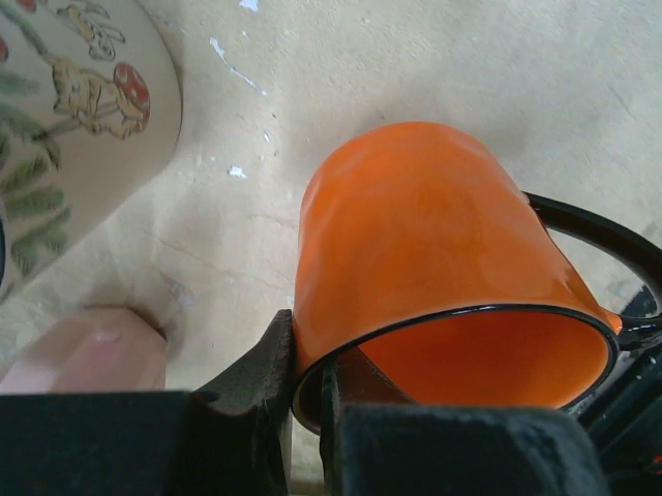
For this image, determine the depth of the orange mug at (434, 238). Use a full sentence.
The distance between the lens and the orange mug at (434, 238) is 10.1 cm.
I want the depth gap: how far behind the point at (480, 426) is the point at (539, 106)? Use a full sentence.
The range offset of the point at (539, 106) beyond the point at (480, 426) is 14.1 cm.
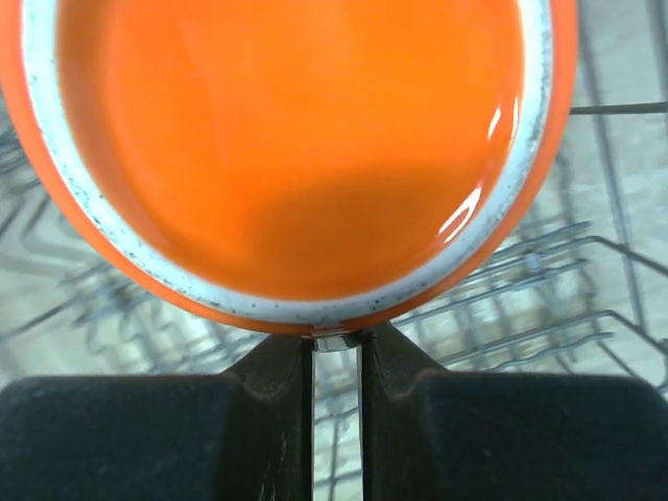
For this image, determine the depth of the point at (383, 303). Use a full sentence.
The distance between the lens and the point at (383, 303) is 9.1 cm.
